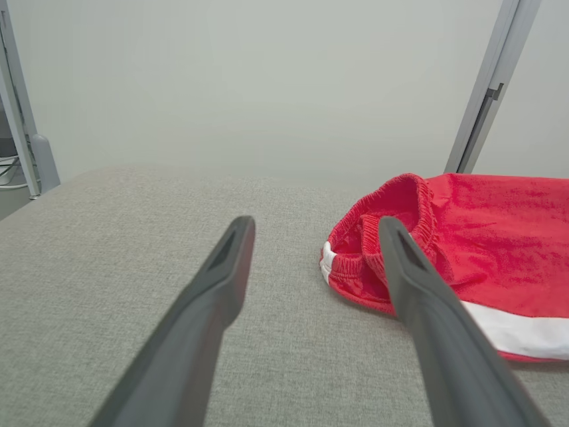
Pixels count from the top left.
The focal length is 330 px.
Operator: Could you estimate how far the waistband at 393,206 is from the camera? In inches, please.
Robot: Its depth is about 11.0 in.
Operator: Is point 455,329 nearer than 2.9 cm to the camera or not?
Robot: no
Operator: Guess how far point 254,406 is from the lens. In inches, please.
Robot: I'd say 7.6 in.
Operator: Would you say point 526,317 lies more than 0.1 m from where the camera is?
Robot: yes
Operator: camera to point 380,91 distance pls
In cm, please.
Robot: I'd estimate 63.7 cm.
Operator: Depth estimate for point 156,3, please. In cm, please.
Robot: Looks like 63.1 cm.
